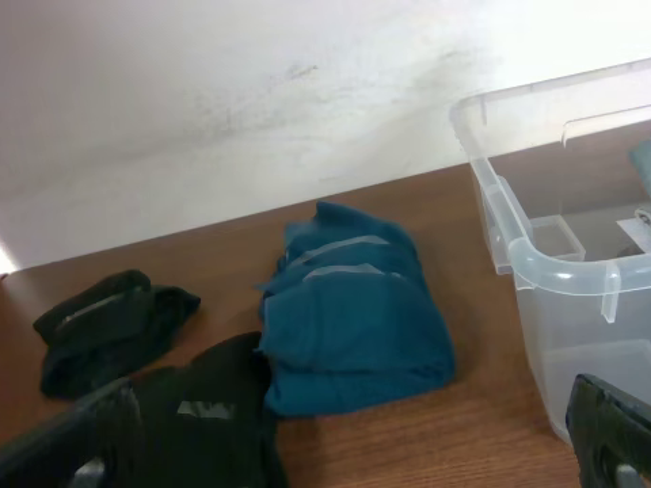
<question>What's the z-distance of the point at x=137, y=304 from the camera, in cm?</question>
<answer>43.3 centimeters from the camera.</answer>
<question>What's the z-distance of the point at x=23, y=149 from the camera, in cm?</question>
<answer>62.6 centimeters from the camera.</answer>
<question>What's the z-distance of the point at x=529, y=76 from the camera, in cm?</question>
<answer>54.9 centimeters from the camera.</answer>
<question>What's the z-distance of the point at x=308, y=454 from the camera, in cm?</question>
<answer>28.2 centimeters from the camera.</answer>
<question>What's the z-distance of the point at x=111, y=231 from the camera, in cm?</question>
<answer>68.4 centimeters from the camera.</answer>
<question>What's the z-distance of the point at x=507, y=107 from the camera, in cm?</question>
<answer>37.0 centimeters from the camera.</answer>
